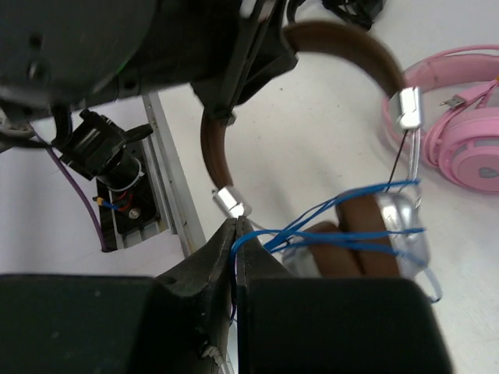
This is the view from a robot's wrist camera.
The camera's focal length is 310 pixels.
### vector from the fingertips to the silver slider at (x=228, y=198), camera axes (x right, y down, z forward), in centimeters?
(-1.0, -1.2, 7.8)

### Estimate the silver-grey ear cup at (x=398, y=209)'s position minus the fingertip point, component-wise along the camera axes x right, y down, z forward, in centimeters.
(10.3, -0.5, 5.0)

